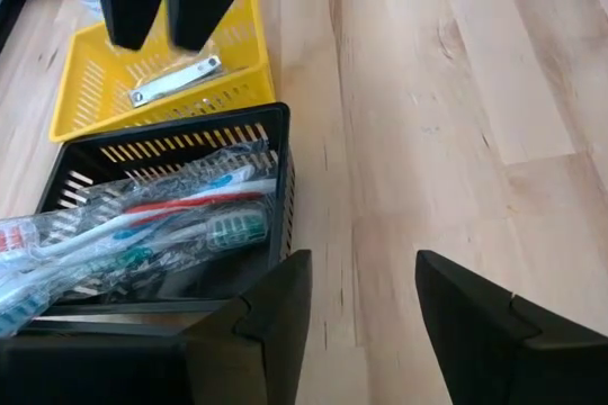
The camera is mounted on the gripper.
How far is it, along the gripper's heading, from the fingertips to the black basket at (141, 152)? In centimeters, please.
13.8 centimeters
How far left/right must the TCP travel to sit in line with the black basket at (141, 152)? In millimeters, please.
136 millimeters to the left
